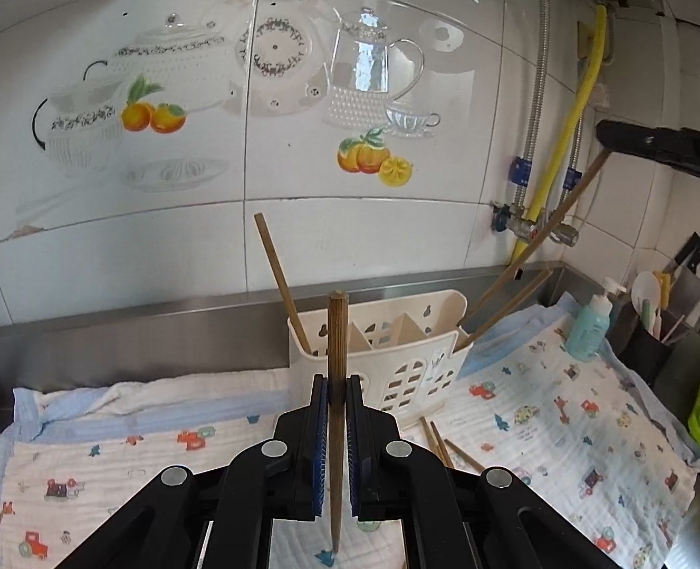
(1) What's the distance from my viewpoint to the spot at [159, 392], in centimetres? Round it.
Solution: 31 cm.
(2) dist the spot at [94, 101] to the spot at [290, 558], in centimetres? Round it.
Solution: 45 cm.
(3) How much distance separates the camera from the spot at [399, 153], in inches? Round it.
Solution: 14 in.
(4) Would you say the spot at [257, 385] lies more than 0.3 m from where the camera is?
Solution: Yes.
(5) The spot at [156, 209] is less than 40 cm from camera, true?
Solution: Yes.
